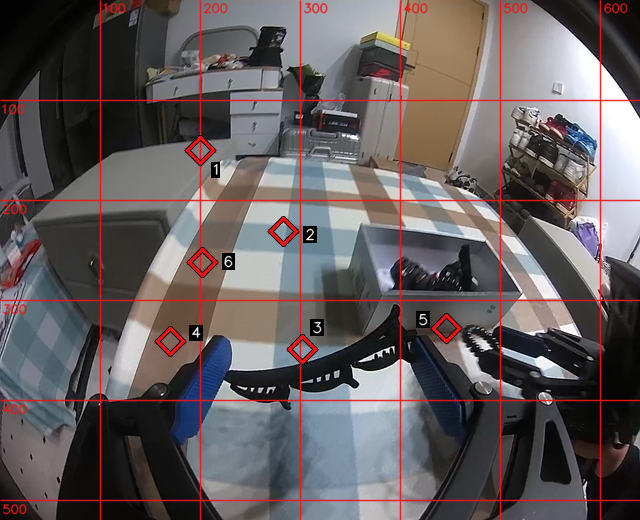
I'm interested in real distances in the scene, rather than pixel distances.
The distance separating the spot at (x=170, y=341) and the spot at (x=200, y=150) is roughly 43.4 centimeters.
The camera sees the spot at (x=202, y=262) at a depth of 27.1 centimeters.
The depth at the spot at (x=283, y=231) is 33.4 centimeters.
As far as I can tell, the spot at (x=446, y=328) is 23.2 centimeters from the camera.
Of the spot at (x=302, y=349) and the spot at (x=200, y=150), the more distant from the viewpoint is the spot at (x=200, y=150).
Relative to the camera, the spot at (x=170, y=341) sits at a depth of 19.3 centimeters.
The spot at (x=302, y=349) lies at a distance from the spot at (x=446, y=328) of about 15.0 centimeters.
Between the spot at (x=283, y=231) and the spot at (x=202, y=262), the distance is 11.9 centimeters.
